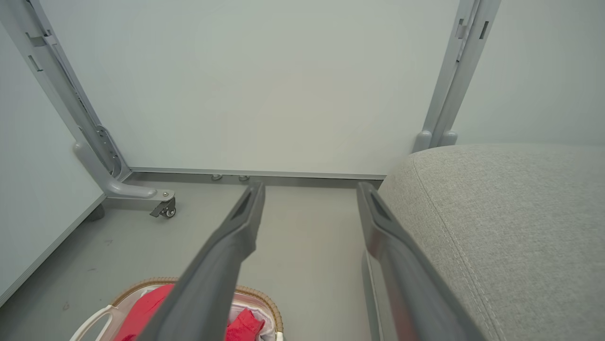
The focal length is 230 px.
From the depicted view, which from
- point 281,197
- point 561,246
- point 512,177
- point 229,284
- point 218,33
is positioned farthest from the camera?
point 281,197

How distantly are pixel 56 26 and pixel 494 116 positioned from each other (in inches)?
44.48

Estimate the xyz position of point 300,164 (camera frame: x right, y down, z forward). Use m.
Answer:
(-0.006, -0.016, 0.735)

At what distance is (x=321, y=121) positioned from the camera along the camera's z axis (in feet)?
2.093

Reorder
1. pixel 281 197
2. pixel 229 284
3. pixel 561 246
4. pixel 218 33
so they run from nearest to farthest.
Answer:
1. pixel 229 284
2. pixel 561 246
3. pixel 218 33
4. pixel 281 197

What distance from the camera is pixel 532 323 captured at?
171 millimetres

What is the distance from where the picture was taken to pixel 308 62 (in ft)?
1.806

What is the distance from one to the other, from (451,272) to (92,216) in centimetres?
93.0

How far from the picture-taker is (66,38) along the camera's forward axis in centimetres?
54.5

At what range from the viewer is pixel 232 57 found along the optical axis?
1.818ft

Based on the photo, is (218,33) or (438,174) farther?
(218,33)

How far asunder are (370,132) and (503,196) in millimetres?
410

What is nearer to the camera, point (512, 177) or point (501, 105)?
point (512, 177)

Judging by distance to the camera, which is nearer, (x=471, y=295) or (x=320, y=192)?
(x=471, y=295)

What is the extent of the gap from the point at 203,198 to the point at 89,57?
488 mm

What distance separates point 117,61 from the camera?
576mm

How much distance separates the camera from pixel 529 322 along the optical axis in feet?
0.566

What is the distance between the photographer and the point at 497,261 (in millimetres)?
214

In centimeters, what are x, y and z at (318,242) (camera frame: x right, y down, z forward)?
(4.4, 19.9, 63.1)

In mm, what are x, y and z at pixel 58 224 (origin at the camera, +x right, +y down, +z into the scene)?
(-607, 137, 549)

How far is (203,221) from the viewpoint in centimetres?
69.6

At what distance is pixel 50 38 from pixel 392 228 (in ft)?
2.856

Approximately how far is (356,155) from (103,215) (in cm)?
81.9
